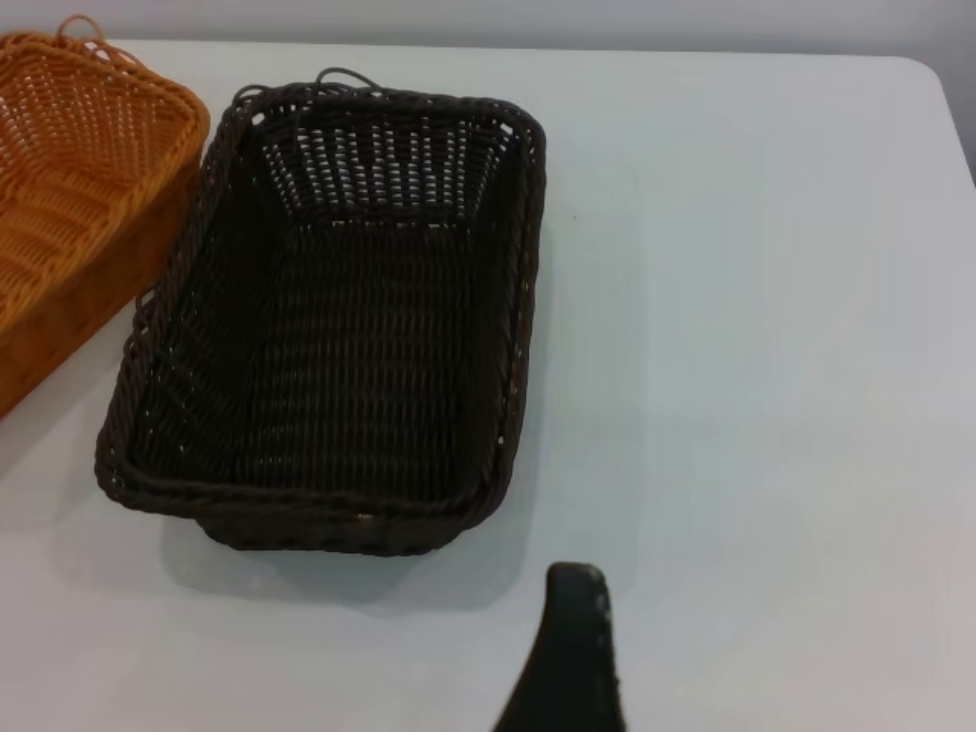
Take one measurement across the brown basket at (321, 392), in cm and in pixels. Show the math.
True span: about 20.4 cm
Edges: (154, 293), (526, 347)
Span in pixels = sqrt((526 - 154)^2 + (347 - 293)^2) = 376 px
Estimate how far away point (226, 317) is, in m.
0.56
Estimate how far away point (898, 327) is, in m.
0.58
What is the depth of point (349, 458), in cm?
53.8
